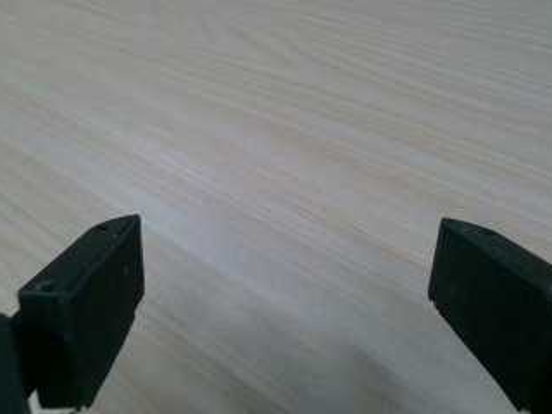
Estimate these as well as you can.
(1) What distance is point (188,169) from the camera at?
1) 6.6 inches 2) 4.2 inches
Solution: 1
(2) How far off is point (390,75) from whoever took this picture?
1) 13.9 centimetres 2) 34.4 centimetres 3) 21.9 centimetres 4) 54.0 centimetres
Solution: 3
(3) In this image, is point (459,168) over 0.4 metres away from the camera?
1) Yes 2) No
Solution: 2
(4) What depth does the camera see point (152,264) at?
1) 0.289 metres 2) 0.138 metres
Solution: 2
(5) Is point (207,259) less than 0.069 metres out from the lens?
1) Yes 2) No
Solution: 2
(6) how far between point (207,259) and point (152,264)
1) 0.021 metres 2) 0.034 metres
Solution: 1
